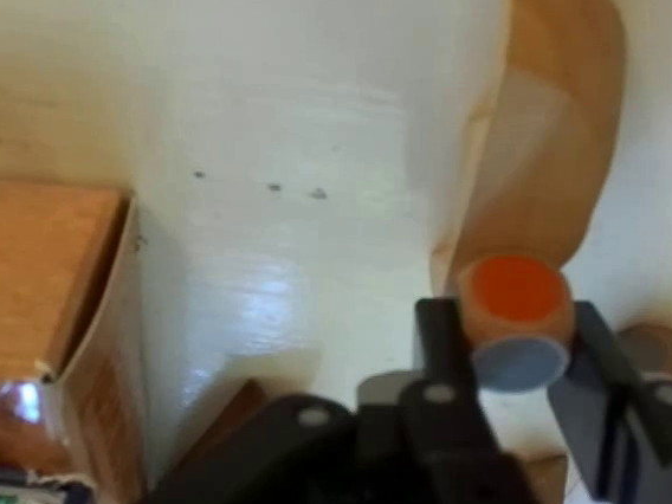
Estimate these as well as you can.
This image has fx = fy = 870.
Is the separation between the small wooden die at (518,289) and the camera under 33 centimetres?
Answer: yes
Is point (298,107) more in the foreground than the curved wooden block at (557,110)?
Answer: no
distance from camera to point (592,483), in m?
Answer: 0.142 metres
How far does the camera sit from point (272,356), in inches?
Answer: 8.6 inches
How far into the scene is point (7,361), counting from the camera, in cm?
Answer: 14.4 centimetres
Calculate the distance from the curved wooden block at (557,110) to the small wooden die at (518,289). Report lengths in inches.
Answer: 1.2 inches
